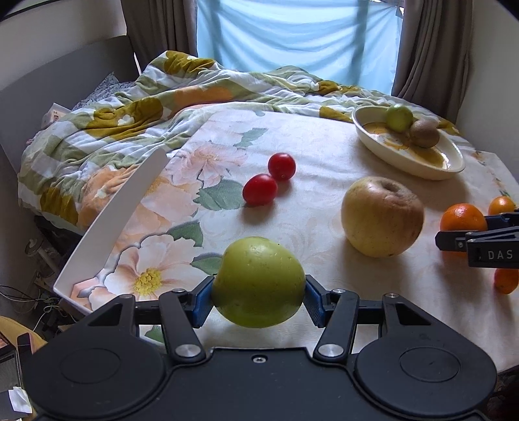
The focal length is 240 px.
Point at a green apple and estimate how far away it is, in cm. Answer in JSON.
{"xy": [258, 285], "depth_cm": 11.4}
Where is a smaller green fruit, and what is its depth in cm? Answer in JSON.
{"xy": [399, 117], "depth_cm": 31.5}
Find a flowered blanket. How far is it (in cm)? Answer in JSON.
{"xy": [73, 158], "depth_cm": 60.2}
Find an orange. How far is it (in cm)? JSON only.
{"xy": [462, 215], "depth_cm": 16.9}
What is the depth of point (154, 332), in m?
0.137
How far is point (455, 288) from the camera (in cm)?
16.3
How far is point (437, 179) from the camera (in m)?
0.253
